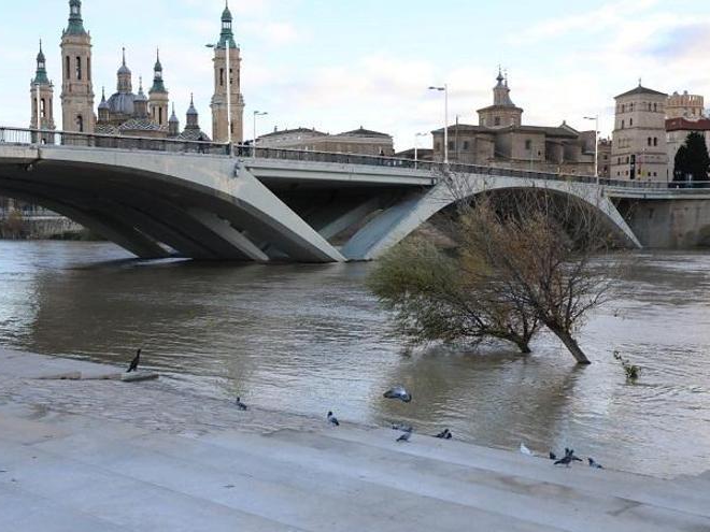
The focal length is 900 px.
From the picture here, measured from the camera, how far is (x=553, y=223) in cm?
1555

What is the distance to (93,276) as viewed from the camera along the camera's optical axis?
40907 mm

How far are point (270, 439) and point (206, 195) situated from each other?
117ft

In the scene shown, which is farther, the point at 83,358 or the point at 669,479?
the point at 83,358

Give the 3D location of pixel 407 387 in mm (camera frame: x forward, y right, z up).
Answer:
(12855, 742, -1732)

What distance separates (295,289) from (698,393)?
1983 cm

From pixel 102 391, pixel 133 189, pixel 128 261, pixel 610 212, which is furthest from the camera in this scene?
pixel 610 212

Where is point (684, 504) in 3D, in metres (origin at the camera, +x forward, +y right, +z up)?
(5.69, 2.06, -1.49)

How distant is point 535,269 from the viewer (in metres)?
15.4

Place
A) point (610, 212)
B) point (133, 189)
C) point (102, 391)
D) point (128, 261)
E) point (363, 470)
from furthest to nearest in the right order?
point (610, 212)
point (128, 261)
point (133, 189)
point (102, 391)
point (363, 470)

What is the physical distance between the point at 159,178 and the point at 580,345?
84.0 feet

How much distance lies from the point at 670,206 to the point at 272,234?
45.1m

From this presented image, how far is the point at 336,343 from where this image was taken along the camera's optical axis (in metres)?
17.7

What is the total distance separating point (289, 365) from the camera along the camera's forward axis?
14.8m

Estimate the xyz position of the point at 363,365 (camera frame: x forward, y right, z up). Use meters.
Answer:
(14.87, 0.13, -1.65)

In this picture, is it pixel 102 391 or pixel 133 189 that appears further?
pixel 133 189

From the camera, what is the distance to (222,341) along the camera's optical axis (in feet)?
58.9

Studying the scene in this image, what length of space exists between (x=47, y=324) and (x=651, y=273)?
1129 inches

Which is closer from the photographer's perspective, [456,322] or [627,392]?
[627,392]

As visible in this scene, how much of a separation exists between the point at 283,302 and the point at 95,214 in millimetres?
29926

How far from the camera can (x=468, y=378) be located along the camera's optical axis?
13633 millimetres

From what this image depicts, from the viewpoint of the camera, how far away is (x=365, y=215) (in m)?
58.3

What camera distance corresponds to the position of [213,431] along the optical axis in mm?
7330
